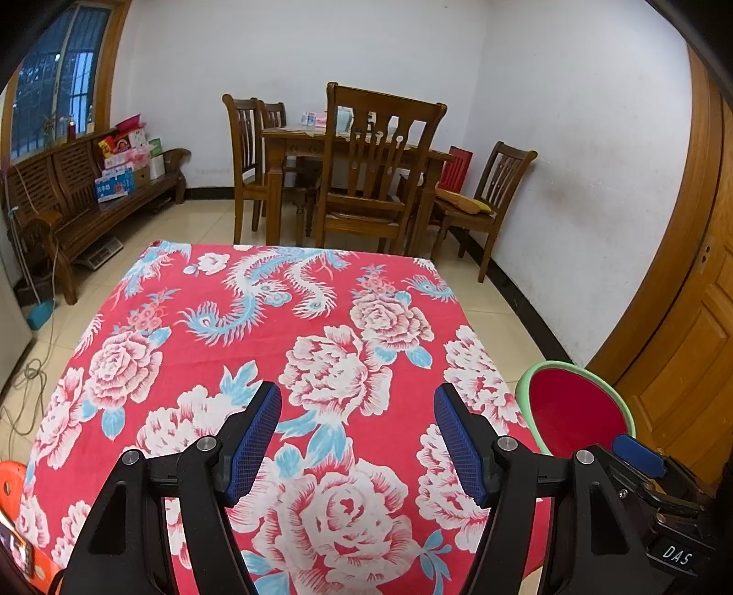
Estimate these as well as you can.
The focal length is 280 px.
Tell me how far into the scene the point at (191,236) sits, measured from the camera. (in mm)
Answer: 1689
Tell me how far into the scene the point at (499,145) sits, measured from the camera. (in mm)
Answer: 1490
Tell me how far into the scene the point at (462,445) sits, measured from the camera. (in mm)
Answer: 82
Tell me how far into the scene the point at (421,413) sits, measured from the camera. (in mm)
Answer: 276
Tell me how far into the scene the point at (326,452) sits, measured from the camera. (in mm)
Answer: 227
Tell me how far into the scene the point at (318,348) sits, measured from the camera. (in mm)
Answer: 326
